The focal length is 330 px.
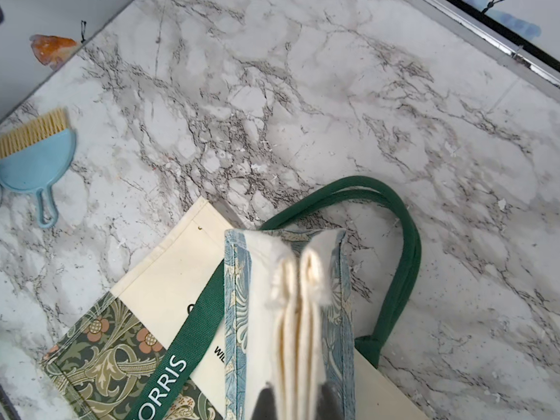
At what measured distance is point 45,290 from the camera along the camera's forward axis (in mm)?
420

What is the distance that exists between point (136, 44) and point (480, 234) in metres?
0.531

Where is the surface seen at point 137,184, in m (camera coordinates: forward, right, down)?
(0.444, -0.190, -0.030)

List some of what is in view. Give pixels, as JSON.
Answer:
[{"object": "blue-patterned canvas bag", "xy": [291, 297]}]

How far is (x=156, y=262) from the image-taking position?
1.290 ft

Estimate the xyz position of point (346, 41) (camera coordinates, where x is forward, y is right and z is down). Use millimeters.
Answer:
(462, 92, -216)

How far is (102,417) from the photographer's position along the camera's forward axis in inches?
13.50

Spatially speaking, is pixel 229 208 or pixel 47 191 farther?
pixel 47 191

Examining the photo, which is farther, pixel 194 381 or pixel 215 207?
pixel 215 207

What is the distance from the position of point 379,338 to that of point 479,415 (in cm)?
12.1

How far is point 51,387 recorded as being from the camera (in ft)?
1.268

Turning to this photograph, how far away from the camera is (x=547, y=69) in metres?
0.417

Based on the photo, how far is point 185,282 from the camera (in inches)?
15.12

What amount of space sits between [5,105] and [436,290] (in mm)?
699

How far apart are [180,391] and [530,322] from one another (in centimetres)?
38.1

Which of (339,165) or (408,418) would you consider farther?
(339,165)

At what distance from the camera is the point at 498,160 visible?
39.0 centimetres

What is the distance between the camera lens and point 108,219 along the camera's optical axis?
43.6 cm
